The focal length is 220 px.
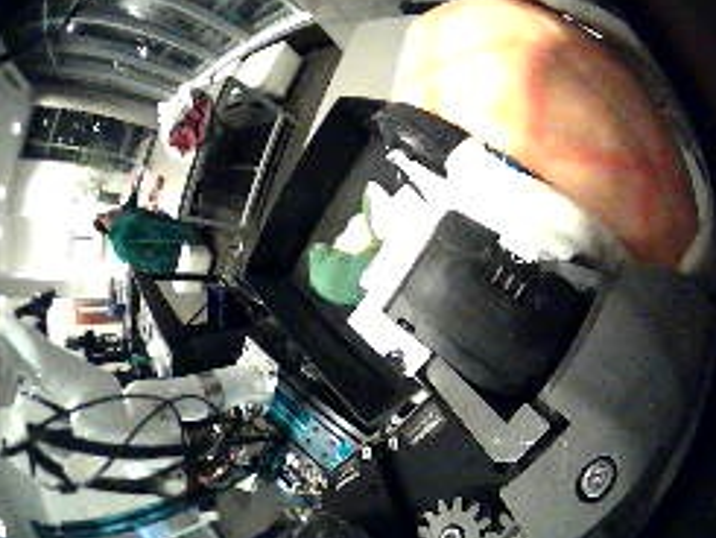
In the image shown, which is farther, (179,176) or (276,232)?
(179,176)

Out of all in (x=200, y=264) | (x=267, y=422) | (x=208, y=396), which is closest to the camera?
(x=208, y=396)

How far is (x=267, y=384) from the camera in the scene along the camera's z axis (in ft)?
1.498

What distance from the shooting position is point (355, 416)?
41.0 centimetres

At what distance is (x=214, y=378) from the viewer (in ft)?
1.232

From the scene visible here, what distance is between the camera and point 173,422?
21.1 centimetres

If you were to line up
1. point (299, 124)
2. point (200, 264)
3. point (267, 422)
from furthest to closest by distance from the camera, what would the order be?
1. point (200, 264)
2. point (299, 124)
3. point (267, 422)

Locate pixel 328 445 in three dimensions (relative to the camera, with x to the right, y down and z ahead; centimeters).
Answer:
(-4.7, 37.5, 37.9)

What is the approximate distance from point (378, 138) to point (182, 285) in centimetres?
212.2

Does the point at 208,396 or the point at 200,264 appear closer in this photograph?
the point at 208,396

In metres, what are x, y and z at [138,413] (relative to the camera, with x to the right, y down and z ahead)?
(-0.316, 0.217, 0.177)

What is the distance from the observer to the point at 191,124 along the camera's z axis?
925mm

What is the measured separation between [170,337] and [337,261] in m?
0.621

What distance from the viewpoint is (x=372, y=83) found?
46.7 cm

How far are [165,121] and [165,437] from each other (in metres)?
1.724

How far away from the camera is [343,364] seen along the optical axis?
1.211 ft

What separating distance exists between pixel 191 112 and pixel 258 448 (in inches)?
69.96

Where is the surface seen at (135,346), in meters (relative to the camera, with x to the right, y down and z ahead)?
(-1.106, 0.388, 0.708)

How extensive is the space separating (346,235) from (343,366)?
0.243 metres

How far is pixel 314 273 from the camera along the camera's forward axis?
392 millimetres

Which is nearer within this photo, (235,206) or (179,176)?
(179,176)

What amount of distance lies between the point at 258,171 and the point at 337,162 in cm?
128.2

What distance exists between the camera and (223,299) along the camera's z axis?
1218 mm
